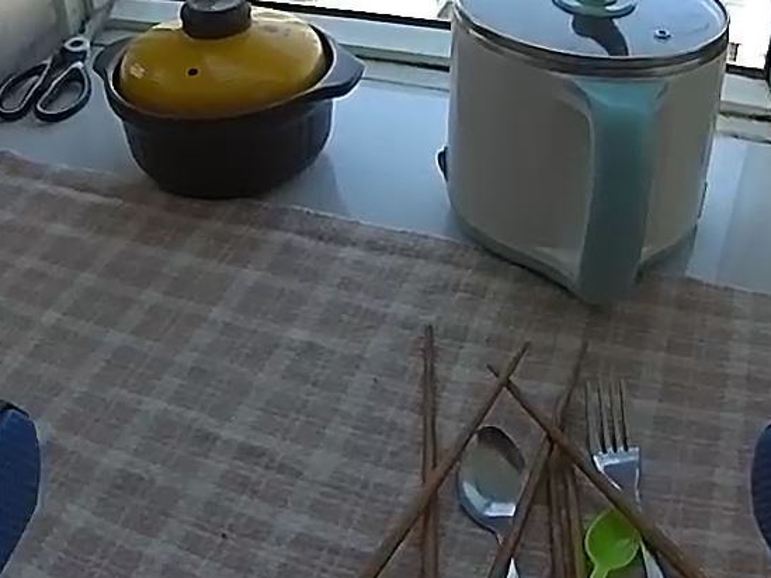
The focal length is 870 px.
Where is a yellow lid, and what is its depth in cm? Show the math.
Pixel: (231, 56)
Endpoints: (121, 54), (323, 54)
Apparent size = 323 - 121 = 202 px
Physical size ≈ 14.4 cm
Depth = focal length × physical size / apparent size = 870 × 14.4 / 202 = 62.0 cm
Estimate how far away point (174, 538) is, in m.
0.37
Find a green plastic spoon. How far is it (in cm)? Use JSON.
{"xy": [613, 545], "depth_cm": 35.5}
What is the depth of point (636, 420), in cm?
42.3
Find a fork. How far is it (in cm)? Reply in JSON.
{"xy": [605, 406], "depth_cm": 43.2}
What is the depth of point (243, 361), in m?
0.47
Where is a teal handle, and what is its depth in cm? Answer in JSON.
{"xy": [621, 108], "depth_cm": 42.1}
